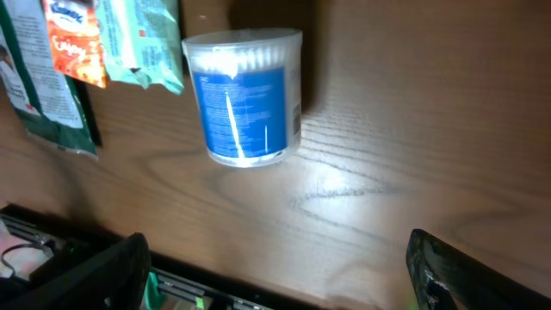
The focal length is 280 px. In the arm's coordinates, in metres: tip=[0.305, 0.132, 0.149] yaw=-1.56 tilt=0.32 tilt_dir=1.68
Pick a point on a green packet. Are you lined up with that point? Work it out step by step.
Green packet: pixel (43, 97)
Going straight down, the gripper lands at: (334, 114)
Error right in the picture ≈ -0.325 m
Error up in the picture ≈ -0.009 m (measured parallel to the ground, though from here the point appears above the landing spot)
Picture right, in the arm's axes = (cos(yaw), sin(yaw)) = (cos(-1.56), sin(-1.56)) = (0.011, -1.000)
Picture up, in the arm's axes = (-sin(yaw), cos(yaw)) = (1.000, 0.011)
Move = error right · picture right + error up · picture up = -0.325 · (0.011, -1.000) + (-0.009) · (1.000, 0.011) = (-0.013, 0.325) m
New position = tip + move = (0.305, 0.132) + (-0.013, 0.325) = (0.292, 0.457) m
Distance to move = √((-0.013)² + 0.325²) = 0.325 m
Lined up (within 0.02 m)? 0.325 ≥ 0.02, so no
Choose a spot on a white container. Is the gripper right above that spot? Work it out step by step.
White container: pixel (244, 61)
Going straight down, the gripper lands at: (334, 114)
Error right in the picture ≈ -0.041 m
Error up in the picture ≈ 0.051 m
Picture right, in the arm's axes = (cos(yaw), sin(yaw)) = (cos(-1.56), sin(-1.56)) = (0.011, -1.000)
Picture up, in the arm's axes = (-sin(yaw), cos(yaw)) = (1.000, 0.011)
Move = error right · picture right + error up · picture up = -0.041 · (0.011, -1.000) + 0.051 · (1.000, 0.011) = (0.051, 0.042) m
New position = tip + move = (0.305, 0.132) + (0.051, 0.042) = (0.356, 0.174) m
Distance to move = √(0.051² + 0.042²) = 0.066 m
Lined up (within 0.02 m)? 0.066 ≥ 0.02, so no
